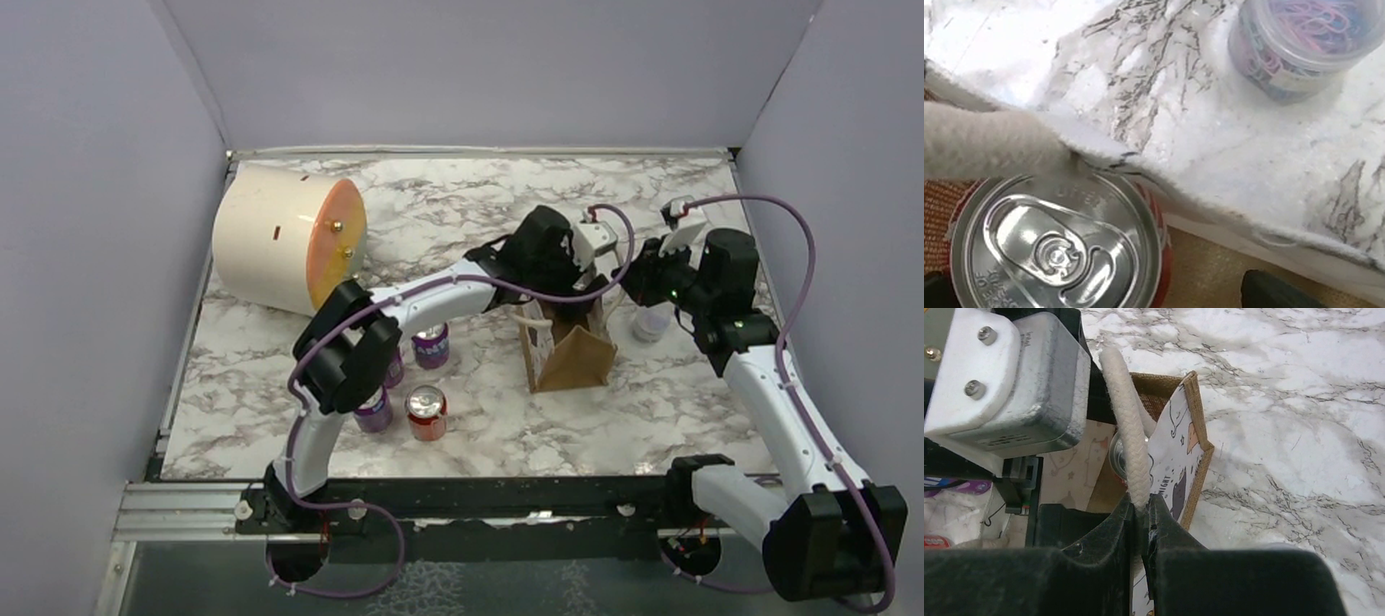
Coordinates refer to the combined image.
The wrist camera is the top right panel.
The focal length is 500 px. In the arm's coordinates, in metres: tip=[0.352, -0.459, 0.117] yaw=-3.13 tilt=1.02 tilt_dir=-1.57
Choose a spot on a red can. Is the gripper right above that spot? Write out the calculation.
Red can: at (1058, 269)
Going straight down, the gripper lands at: (1095, 282)
Error right in the picture ≈ -0.008 m
Error up in the picture ≈ 0.002 m
Picture right, in the arm's axes = (cos(yaw), sin(yaw)) = (cos(-3.13), sin(-3.13)) = (-1.000, -0.012)
Picture up, in the arm's axes = (-sin(yaw), cos(yaw)) = (0.012, -1.000)
Move = error right × picture right + error up × picture up = -0.008 × (-1.000, -0.012) + 0.002 × (0.012, -1.000) = (0.008, -0.002) m
Target = tip + move = (0.352, -0.459) + (0.008, -0.002) = (0.360, -0.461) m
Length of the move = √(0.008² + (-0.002)²) = 0.008 m
Lined up (within 0.02 m)? 0.008 < 0.02, so yes
